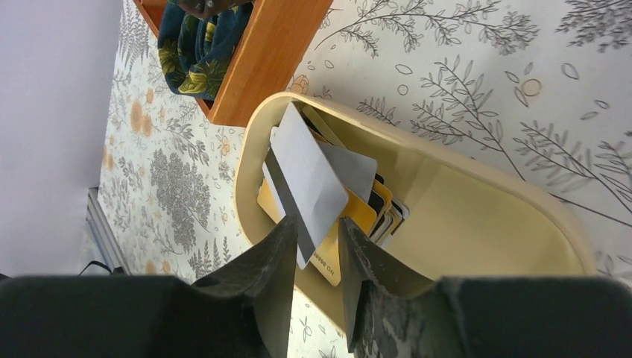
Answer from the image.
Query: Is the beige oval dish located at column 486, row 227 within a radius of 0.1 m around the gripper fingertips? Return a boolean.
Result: true
